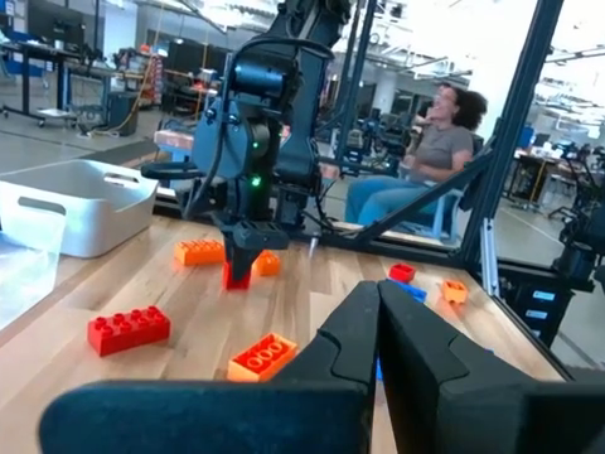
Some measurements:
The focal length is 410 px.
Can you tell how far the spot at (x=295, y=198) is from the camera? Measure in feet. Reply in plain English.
I'd estimate 2.5 feet.
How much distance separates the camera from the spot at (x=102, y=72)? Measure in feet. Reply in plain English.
Its depth is about 14.7 feet.
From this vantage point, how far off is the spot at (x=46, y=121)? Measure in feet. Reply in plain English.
About 16.0 feet.
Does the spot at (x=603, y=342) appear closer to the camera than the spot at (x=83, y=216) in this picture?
nope
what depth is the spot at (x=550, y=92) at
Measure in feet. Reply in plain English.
Looks like 13.8 feet.
